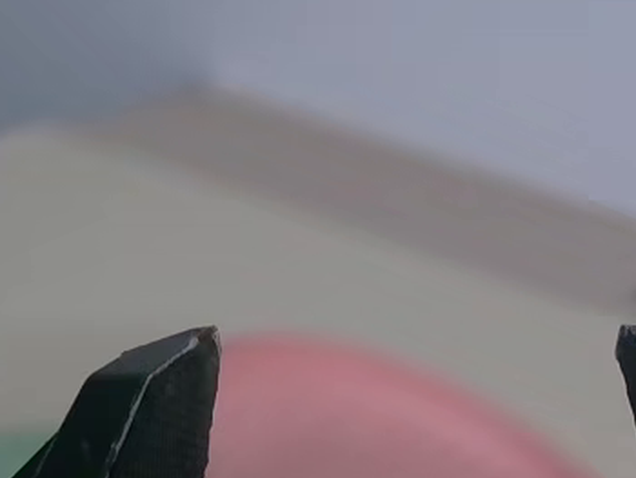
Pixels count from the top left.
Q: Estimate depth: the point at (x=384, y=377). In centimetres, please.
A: 30.6
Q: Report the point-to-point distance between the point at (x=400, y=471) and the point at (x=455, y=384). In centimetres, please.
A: 6.5
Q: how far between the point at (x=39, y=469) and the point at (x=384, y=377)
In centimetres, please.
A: 25.0
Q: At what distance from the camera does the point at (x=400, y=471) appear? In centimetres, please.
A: 26.1
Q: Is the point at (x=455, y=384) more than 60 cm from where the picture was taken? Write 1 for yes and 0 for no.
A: 0
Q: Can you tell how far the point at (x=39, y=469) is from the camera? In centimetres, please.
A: 6.5
